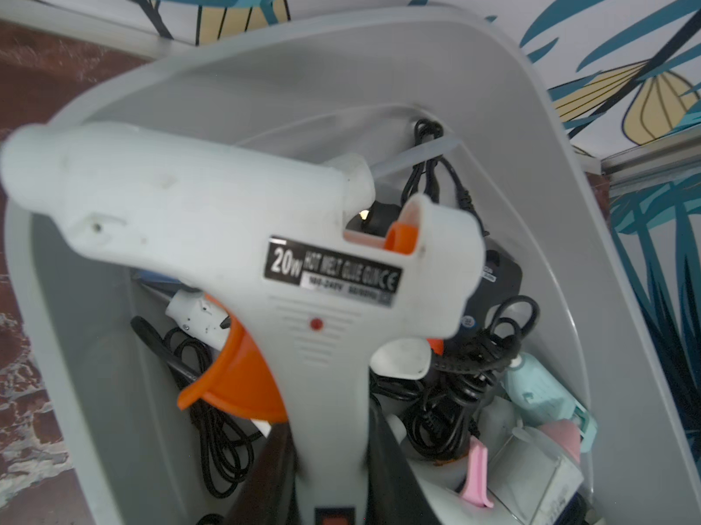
[request] Is the gap between the camera and the surface at x=601, y=98 smaller than 0.42 m?
[reply] yes
[request] What distance is there between the surface at x=219, y=25 and the grey storage box at pixel x=506, y=114?
[reply] 0.238 m
[request] the depth at the white hot melt glue gun at pixel x=234, y=254?
[reply] 0.061 m
